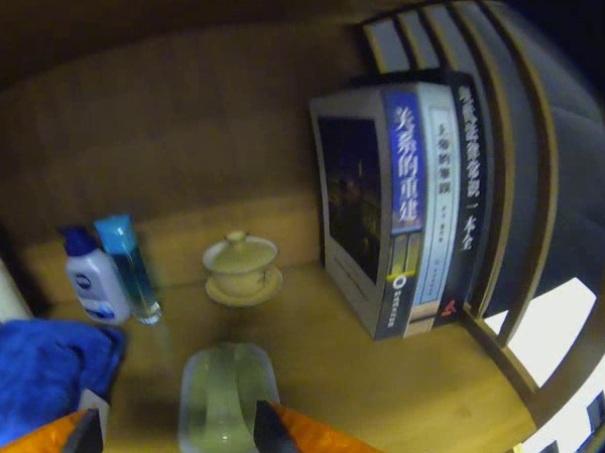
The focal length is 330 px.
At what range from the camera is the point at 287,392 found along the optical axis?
9.84 inches

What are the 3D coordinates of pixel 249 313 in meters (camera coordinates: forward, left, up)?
(0.366, 0.059, -0.115)

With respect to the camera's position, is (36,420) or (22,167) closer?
(36,420)

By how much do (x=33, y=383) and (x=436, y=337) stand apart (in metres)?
0.37

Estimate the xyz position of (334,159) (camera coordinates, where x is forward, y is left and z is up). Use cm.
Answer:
(35.8, -3.9, 8.3)

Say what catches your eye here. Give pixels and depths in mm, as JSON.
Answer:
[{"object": "cream lidded cup", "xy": [240, 264], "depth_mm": 349}, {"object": "blue cloth", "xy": [15, 384], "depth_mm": 152}, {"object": "pale green dish", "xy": [225, 402], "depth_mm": 187}, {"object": "blue cap", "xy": [117, 230], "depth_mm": 290}, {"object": "wooden countertop", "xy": [388, 382], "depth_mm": 259}]

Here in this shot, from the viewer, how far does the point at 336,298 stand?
15.49 inches

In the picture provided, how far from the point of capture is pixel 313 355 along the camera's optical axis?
0.29m

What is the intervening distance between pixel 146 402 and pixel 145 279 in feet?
0.51

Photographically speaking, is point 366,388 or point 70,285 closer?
point 366,388

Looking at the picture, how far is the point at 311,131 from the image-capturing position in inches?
16.29

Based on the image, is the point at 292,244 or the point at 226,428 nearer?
the point at 226,428

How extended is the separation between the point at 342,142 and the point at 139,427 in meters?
0.35

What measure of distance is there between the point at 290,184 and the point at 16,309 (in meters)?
0.39

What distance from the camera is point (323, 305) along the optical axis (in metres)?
0.38

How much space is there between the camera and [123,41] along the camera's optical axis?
11.95 inches

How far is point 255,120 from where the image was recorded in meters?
0.39

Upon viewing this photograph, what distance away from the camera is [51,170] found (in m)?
0.33
